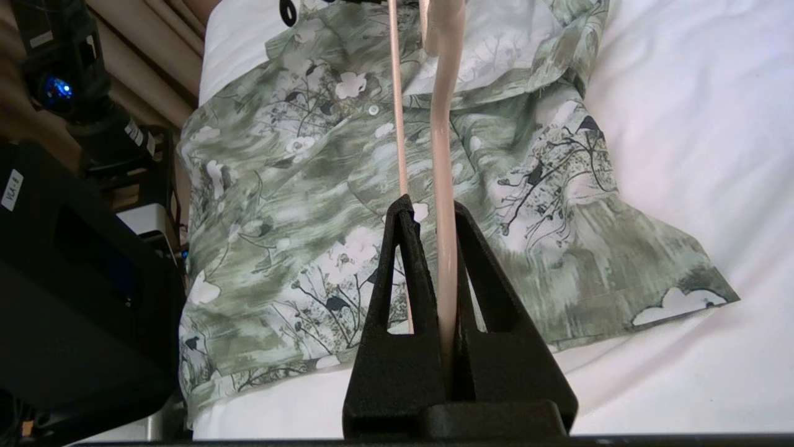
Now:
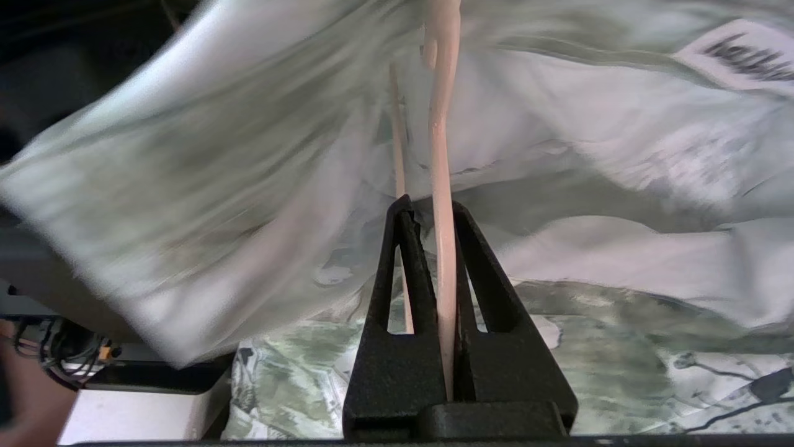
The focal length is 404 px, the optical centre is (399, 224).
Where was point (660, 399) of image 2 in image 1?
[486, 205]
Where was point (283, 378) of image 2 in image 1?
[234, 336]
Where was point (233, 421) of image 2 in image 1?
[196, 400]
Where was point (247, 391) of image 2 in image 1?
[202, 369]
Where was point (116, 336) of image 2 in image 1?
[44, 394]
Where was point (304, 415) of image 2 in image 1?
[261, 349]
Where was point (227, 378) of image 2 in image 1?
[175, 402]
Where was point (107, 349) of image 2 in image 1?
[30, 423]
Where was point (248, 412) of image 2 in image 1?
[209, 380]
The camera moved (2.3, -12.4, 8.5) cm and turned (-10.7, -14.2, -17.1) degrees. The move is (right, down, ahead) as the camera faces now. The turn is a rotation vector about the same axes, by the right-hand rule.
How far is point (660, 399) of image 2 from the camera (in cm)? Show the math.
Match in image 1: (486, 205)
Lens distortion: small
With the camera's turn undone = (486, 205) rotated by (10.7, 14.2, 17.1) degrees = (615, 169)
Shift in y = 169 - 399 = -230 px
Pixels from centre = 169 - 224 = -55 px
Depth = (focal length × move down - pixels from centre × move ahead) / shift = (404 × (-12.4) - (-55) × 8.5) / (-230) = (-5009.6 - (-467.5)) / (-230) = -4542.1 / (-230) = 19.7 cm
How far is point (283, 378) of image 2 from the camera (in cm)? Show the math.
Match in image 1: (234, 336)
Lens distortion: small
With the camera's turn undone = (234, 336) rotated by (10.7, 14.2, 17.1) degrees = (331, 220)
Shift in y = 220 - 378 = -158 px
Pixels from centre = 220 - 224 = -4 px
Depth = (focal length × move down - pixels from centre × move ahead) / shift = (404 × (-12.4) - (-4) × 8.5) / (-158) = (-5009.6 - (-34)) / (-158) = -4975.6 / (-158) = 31.5 cm
